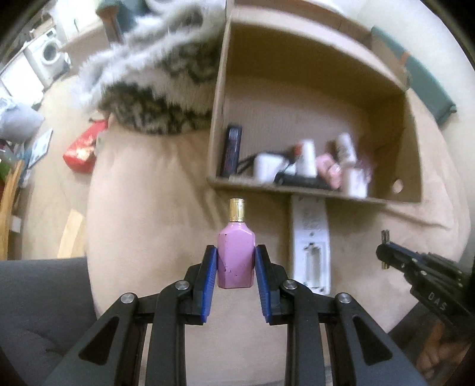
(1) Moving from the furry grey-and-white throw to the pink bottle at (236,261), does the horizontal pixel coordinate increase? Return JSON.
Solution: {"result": "yes"}
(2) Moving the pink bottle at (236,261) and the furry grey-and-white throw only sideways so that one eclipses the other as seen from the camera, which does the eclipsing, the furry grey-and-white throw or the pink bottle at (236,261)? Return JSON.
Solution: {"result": "the pink bottle"}
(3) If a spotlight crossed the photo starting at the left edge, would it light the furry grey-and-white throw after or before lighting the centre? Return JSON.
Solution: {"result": "before"}
